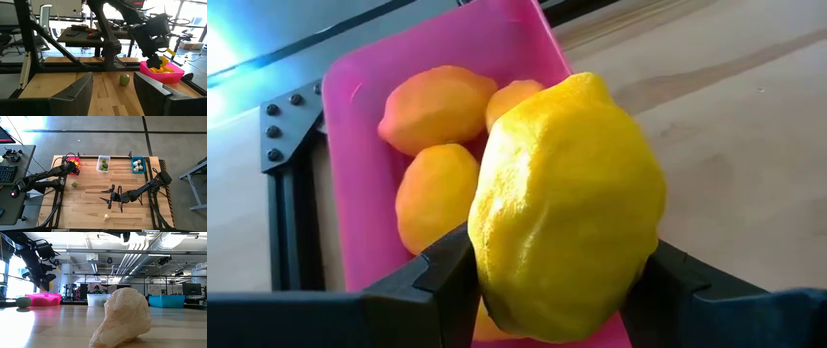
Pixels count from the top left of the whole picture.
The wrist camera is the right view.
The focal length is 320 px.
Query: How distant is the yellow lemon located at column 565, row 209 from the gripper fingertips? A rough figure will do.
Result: Looks like 5 centimeters.
